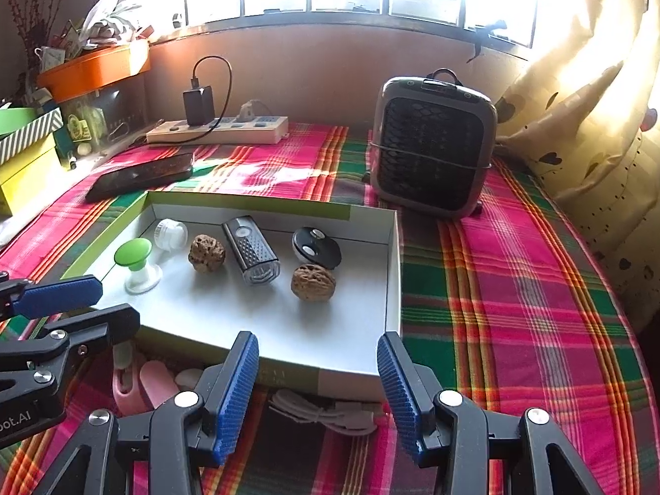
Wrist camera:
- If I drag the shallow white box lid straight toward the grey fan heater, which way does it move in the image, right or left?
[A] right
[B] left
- A
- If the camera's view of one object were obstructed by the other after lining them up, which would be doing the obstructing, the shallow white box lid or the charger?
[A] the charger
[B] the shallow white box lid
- B
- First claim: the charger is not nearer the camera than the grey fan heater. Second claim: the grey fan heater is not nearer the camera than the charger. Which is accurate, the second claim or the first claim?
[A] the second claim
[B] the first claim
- B
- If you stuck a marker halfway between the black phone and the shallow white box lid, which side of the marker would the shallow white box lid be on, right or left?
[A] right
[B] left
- A
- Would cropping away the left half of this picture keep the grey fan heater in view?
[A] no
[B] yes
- B
